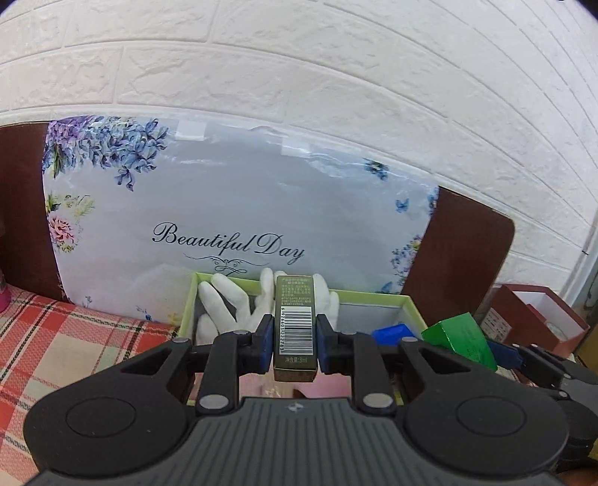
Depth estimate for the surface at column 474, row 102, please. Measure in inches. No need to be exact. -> 11
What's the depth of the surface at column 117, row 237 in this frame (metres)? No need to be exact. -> 0.27
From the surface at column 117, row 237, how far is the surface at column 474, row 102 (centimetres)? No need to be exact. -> 48
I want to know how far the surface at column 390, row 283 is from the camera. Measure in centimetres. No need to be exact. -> 36
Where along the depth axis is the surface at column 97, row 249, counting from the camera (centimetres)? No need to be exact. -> 27
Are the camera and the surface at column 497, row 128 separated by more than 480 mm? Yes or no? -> No.
